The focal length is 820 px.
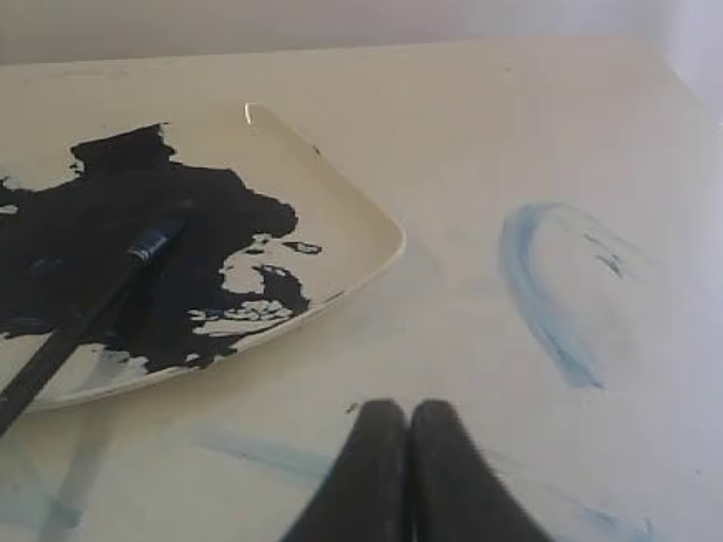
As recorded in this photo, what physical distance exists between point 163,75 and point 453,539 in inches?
25.34

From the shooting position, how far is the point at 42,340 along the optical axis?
1.286ft

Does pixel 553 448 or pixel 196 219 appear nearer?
pixel 553 448

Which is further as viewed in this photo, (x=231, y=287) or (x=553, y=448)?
(x=231, y=287)

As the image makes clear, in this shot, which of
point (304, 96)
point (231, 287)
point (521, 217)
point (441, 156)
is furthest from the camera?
point (304, 96)

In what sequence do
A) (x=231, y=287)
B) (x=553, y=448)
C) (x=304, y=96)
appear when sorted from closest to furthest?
(x=553, y=448)
(x=231, y=287)
(x=304, y=96)

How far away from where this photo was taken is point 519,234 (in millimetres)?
457

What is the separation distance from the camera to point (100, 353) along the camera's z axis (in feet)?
1.25

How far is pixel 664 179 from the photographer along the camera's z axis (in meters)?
0.50

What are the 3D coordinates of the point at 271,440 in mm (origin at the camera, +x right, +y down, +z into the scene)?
(-37, 69, 337)

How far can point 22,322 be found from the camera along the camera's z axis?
405 mm

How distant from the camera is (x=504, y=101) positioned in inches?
23.77

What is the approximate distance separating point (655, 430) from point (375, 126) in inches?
12.50

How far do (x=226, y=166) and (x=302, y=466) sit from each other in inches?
10.05

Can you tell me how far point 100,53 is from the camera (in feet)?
2.55

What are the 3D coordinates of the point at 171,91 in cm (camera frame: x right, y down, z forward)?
(-14.8, -14.0, 64.4)

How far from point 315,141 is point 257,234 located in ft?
0.42

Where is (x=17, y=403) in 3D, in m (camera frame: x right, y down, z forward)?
(-0.135, 0.052, 0.331)

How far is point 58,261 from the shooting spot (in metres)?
0.45

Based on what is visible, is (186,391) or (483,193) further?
(483,193)

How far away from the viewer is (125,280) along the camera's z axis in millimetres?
427

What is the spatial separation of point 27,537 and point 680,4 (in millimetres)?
721

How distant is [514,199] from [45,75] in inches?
16.51
